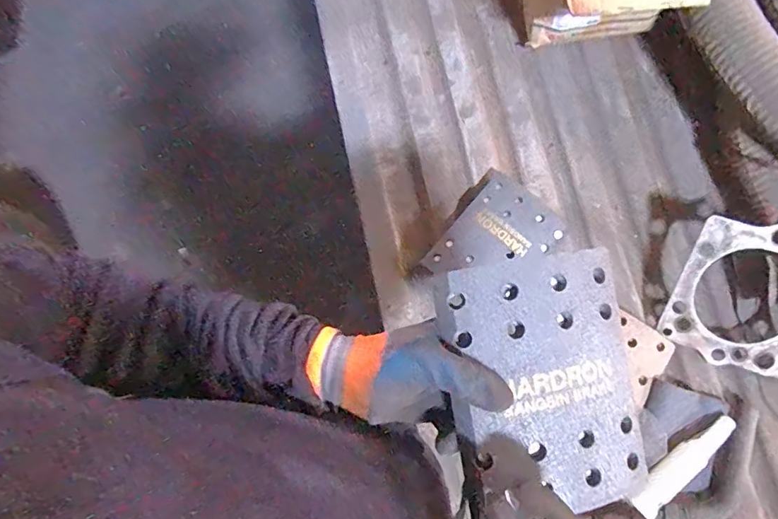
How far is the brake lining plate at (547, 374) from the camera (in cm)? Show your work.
Endpoints: (526, 255), (578, 513)
Real size ≈ 20.7 cm
Size in pixels = √((578 − 526)² + (513 − 255)²) = 263 px
Focal length ≈ 510 px
Distance = focal length × real size / size in pixels = 510 × 20.7 / 263 = 40.1 cm
